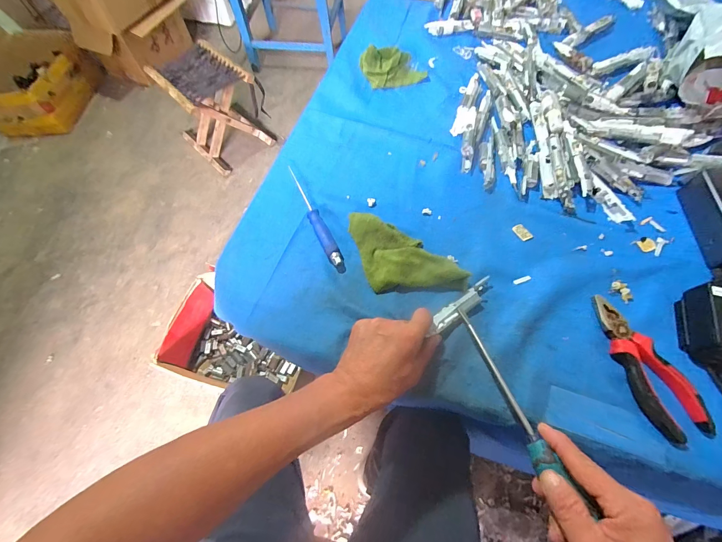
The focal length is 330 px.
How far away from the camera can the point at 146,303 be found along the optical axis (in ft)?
3.644

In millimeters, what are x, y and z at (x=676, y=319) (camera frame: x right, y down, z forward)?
(370, 56, 387)

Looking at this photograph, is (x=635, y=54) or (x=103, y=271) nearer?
(x=635, y=54)

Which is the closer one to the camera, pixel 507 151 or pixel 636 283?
pixel 636 283

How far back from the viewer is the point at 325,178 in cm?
50.4

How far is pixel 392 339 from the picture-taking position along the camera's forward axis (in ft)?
1.096

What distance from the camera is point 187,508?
242 mm

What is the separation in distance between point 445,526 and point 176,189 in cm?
143.8

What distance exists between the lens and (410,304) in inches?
16.12

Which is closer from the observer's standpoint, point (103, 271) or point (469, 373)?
point (469, 373)

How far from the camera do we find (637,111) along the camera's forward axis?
524 millimetres

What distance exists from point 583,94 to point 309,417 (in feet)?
1.940

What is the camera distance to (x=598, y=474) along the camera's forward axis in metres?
0.257

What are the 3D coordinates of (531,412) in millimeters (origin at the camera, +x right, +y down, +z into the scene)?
(180, 149, 348)

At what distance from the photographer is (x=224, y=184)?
1.326 meters

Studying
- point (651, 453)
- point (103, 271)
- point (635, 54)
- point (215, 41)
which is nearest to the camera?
point (651, 453)

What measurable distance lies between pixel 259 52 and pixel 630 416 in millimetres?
1923

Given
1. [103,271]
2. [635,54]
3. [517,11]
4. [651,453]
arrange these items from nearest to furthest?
[651,453] < [635,54] < [517,11] < [103,271]

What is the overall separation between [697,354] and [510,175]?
11.83 inches

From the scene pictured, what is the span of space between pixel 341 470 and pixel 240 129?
1301 millimetres

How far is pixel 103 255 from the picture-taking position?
117.1 centimetres

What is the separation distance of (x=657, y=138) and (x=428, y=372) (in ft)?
1.543

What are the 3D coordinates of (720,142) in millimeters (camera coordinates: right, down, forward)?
(540, -193, 496)
